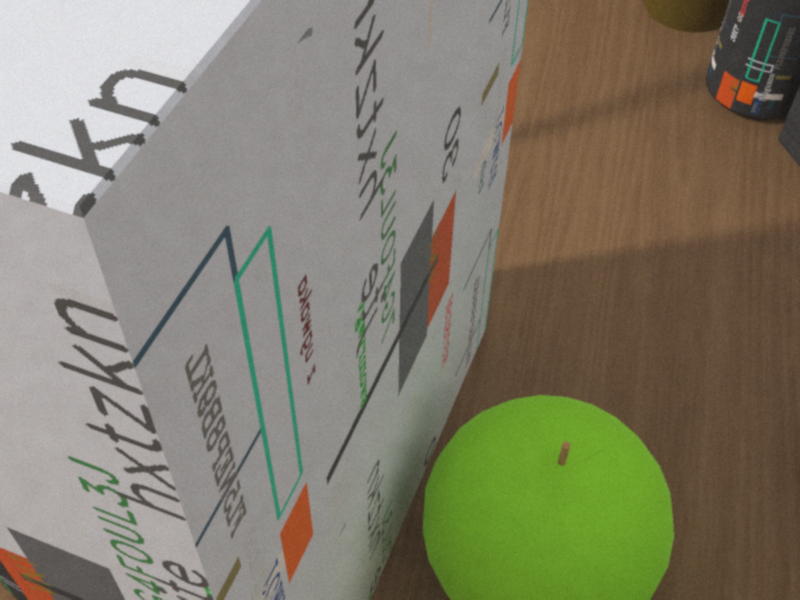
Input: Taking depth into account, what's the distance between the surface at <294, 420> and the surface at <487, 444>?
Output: 126 mm
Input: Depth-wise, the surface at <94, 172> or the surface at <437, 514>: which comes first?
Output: the surface at <94, 172>
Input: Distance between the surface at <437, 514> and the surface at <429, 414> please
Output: 49 mm
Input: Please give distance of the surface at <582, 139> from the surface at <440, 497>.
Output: 254 mm
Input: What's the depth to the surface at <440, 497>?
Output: 319 mm
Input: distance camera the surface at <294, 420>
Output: 202 mm
